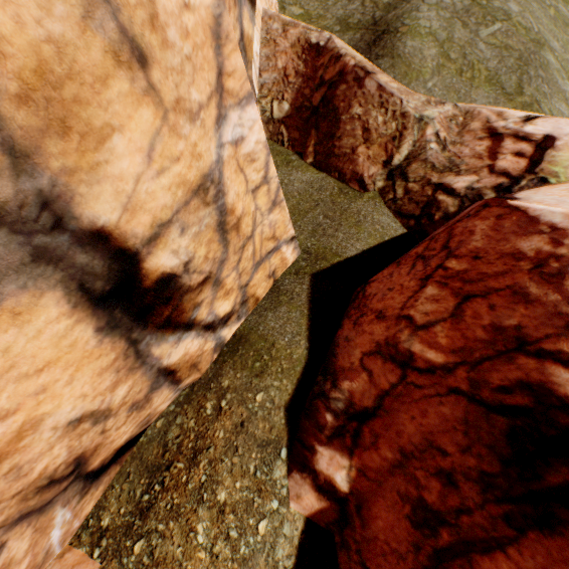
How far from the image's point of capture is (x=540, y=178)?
8.37 metres

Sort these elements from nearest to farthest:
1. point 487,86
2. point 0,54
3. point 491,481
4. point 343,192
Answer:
point 0,54
point 491,481
point 343,192
point 487,86

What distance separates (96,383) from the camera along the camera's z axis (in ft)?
15.4

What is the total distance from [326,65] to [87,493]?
1416 centimetres

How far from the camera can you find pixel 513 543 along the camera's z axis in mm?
4411

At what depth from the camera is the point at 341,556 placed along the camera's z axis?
18.6 feet

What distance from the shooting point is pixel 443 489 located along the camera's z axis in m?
5.04

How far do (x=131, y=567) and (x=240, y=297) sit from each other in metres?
5.24

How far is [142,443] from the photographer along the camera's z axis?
274 inches

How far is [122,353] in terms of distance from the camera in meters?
4.91

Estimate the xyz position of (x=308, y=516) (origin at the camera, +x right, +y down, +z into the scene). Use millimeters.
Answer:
(414, 4149, 5907)

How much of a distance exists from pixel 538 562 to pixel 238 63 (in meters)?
7.91

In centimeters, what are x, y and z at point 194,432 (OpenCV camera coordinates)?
(-190, 310, 679)

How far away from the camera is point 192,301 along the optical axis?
5.99 m

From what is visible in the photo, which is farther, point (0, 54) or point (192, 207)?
point (192, 207)

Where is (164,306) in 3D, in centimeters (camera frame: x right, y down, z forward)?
(-201, 35, 532)

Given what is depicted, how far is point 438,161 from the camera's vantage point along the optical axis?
375 inches

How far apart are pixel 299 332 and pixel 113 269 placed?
15.5ft

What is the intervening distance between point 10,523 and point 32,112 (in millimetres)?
5381

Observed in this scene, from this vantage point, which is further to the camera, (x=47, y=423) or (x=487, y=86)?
(x=487, y=86)

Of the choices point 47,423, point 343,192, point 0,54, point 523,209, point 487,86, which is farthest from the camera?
point 487,86

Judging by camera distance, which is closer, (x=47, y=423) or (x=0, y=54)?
(x=0, y=54)

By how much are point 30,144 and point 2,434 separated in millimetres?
3322
